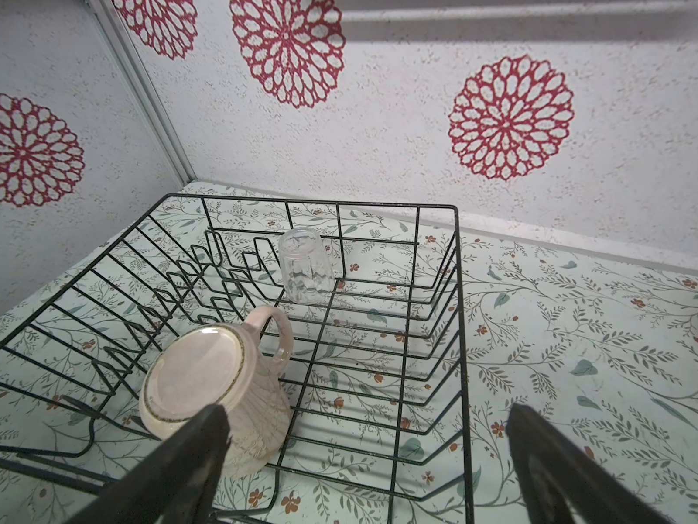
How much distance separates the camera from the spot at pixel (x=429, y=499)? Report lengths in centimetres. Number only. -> 27.3
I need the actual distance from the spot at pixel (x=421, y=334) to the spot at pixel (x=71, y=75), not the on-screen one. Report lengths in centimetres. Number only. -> 75.6
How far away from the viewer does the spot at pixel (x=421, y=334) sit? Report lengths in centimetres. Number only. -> 38.8
